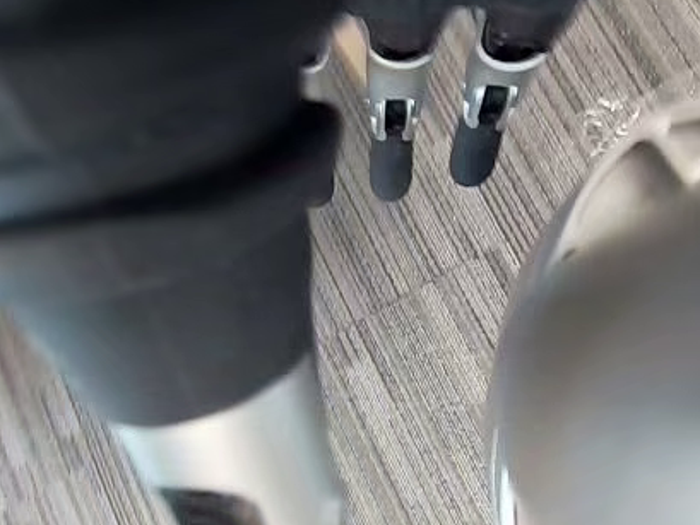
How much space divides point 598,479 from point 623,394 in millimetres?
16

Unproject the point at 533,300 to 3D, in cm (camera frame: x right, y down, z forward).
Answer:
(4.3, 0.9, 12.5)

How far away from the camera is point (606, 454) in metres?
0.086

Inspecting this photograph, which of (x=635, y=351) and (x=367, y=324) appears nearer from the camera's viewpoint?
(x=635, y=351)

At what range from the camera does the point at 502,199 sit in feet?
1.883

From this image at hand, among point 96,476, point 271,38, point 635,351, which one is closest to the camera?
point 271,38

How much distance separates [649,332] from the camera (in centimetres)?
8.4

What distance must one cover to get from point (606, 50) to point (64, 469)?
850 mm

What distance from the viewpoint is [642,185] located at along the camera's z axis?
0.496ft

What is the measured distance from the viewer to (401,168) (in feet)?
0.670

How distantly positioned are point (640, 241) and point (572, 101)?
52.6cm

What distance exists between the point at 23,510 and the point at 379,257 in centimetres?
64.1

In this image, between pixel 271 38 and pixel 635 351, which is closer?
pixel 271 38

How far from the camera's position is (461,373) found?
1.860 ft

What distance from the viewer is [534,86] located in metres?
0.576

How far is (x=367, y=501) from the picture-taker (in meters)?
0.580

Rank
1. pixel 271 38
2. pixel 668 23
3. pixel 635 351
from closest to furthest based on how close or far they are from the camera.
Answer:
pixel 271 38 → pixel 635 351 → pixel 668 23

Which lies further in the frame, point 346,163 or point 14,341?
point 14,341

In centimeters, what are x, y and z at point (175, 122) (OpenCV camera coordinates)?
(-1.4, -1.1, 4.2)

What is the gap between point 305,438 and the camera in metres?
0.052

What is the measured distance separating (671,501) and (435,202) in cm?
52.8

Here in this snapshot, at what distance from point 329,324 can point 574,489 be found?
1.717 ft

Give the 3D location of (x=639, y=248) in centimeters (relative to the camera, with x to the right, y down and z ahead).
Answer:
(5.2, -0.2, 9.6)
